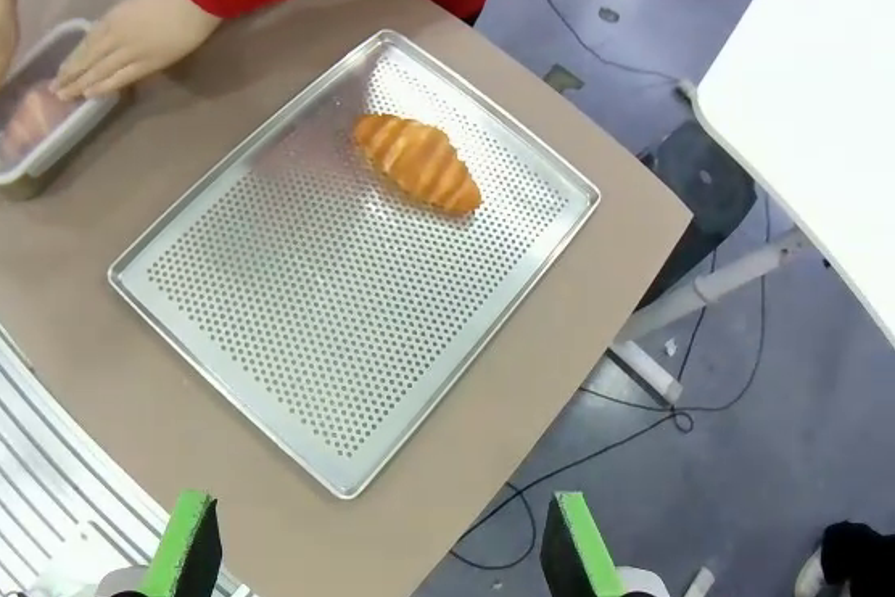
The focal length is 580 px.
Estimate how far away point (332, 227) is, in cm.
54.6
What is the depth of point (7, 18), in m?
0.429
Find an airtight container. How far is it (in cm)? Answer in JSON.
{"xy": [28, 131], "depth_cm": 50.1}
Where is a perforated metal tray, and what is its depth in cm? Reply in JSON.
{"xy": [301, 311], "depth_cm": 52.4}
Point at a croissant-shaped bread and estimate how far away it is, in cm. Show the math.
Pixel: (416, 160)
Edge pixels: (367, 115), (476, 210)
Apparent span = sqrt((476 - 367)^2 + (210 - 115)^2) = 145 px
Physical span: about 14.2 cm
Distance from the camera = focal length * physical span / apparent span = 580 * 14.2 / 145 = 56.8 cm
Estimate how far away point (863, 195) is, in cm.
65.7
